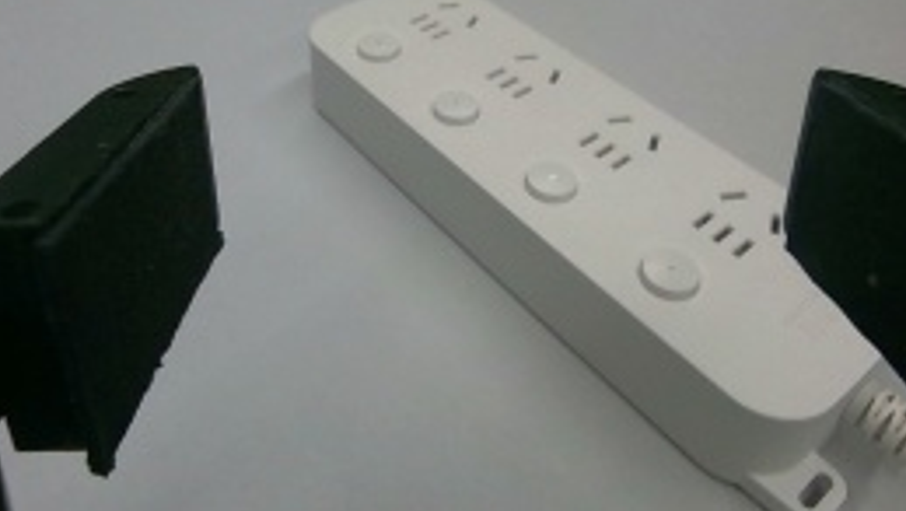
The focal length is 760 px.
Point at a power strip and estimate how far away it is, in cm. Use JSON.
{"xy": [613, 218], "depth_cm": 20.7}
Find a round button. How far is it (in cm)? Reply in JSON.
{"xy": [547, 176], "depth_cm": 21.6}
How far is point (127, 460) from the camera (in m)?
0.186
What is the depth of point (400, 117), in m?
0.238
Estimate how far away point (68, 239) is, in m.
0.070
